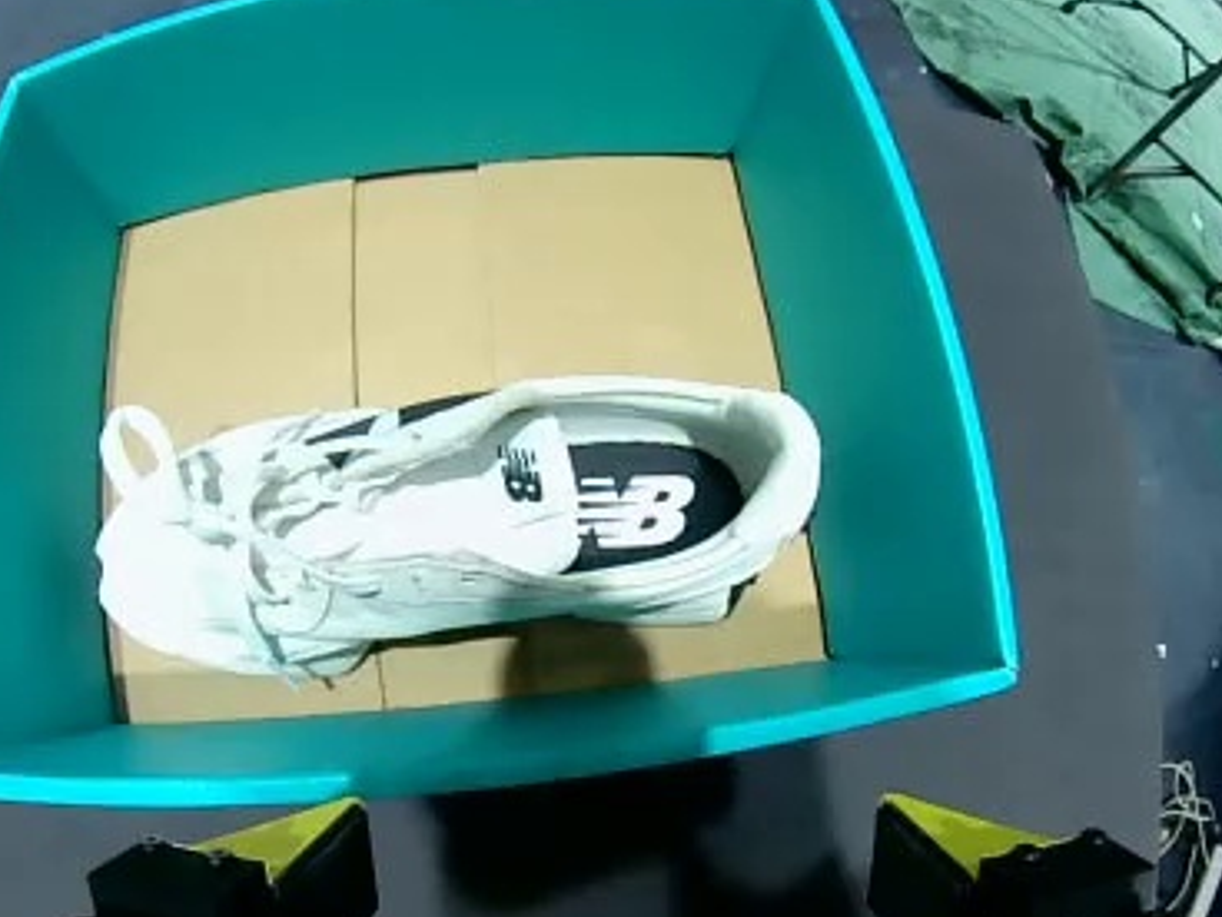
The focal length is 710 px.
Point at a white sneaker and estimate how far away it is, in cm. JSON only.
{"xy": [287, 543], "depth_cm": 22.4}
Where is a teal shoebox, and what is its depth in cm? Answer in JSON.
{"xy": [420, 68], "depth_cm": 25.2}
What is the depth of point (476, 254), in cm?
32.7
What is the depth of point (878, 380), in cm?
25.8
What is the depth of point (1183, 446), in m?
1.385
